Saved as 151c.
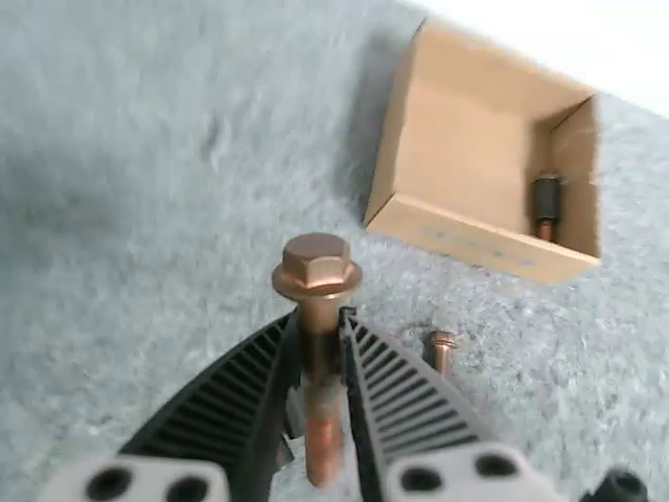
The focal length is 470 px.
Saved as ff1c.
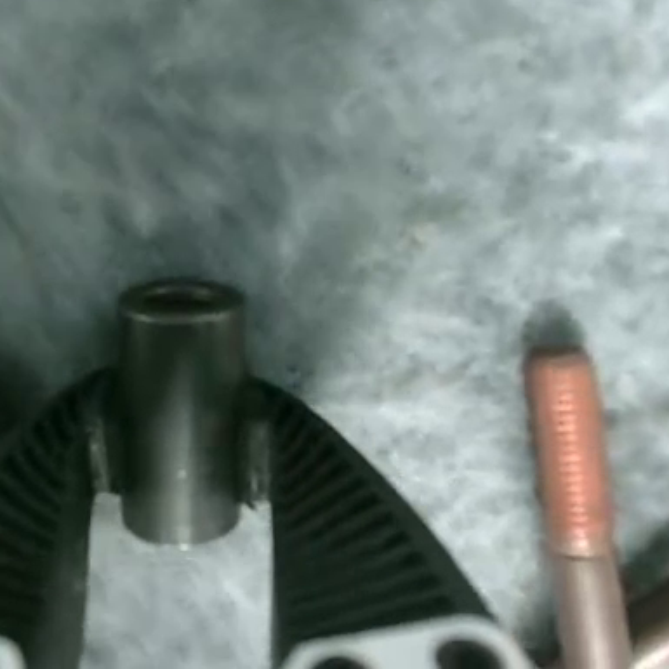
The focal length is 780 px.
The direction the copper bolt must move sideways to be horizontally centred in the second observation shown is left.
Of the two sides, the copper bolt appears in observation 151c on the right.
